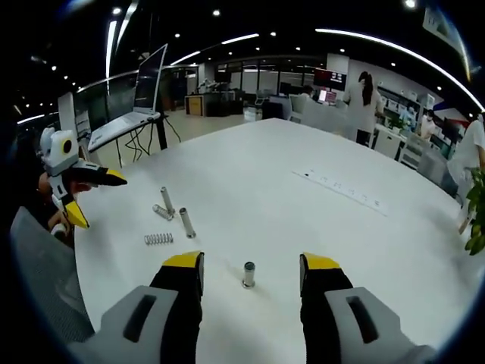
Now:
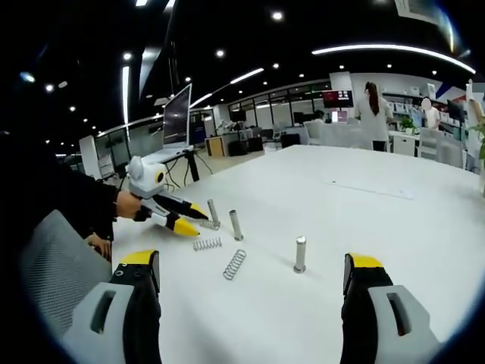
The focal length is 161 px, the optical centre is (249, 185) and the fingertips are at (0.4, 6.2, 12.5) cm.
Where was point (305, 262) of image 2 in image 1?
[254, 279]
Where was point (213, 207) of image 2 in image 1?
[167, 195]
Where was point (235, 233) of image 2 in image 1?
[187, 231]
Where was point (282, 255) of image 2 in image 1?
[232, 263]
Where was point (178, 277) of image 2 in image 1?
[127, 276]
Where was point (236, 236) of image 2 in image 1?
[188, 234]
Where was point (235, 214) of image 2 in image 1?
[185, 213]
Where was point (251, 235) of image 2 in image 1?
[204, 232]
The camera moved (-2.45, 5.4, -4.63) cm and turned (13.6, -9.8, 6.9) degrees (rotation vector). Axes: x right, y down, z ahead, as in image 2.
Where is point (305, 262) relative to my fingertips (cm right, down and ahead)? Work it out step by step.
In image 1: (254, 279)
Lens distortion: noticeable, but triangulation still works here
Corrected for the turn = (254, 279) rotated by (-13.6, 9.8, -6.9) degrees = (303, 340)
Parallax in y = 340 - 262 = 78 px
Pixels from centre = 340 - 185 = 155 px
Depth = (focal length * move down - pixels from centre * move ahead) / parallax = (161 * 5.4 - 155 * (-4.63)) / 78 = (869.4 - (-717.65)) / 78 = 1587.05 / 78 = 20.3 cm
Right of the camera ~ 8.2 cm
Down from the camera ~ 11.1 cm
Offset = (right, down, depth) - fingertips = (8.2, 11.1, 20.3) - (0.4, 6.2, 12.5) = (7.8, 4.9, 7.8) cm
If I closed now, would that point be between the fingertips? no
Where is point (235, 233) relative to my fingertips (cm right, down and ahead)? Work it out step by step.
In image 1: (187, 231)
Lens distortion: small
Corrected for the turn = (187, 231) rotated by (-13.6, 9.8, -6.9) degrees = (221, 279)
Parallax in y = 279 - 233 = 46 px
Pixels from centre = 279 - 185 = 94 px
Depth = (focal length * move down - pixels from centre * move ahead) / parallax = (161 * 5.4 - 94 * (-4.63)) / 46 = (869.4 - (-435.22)) / 46 = 1304.62 / 46 = 28.4 cm
Right of the camera ~ -2.5 cm
Down from the camera ~ 8.8 cm
Offset = (right, down, depth) - fingertips = (-2.5, 8.8, 28.4) - (0.4, 6.2, 12.5) = (-2.9, 2.6, 15.9) cm
If I closed now, would that point be between the fingertips? no
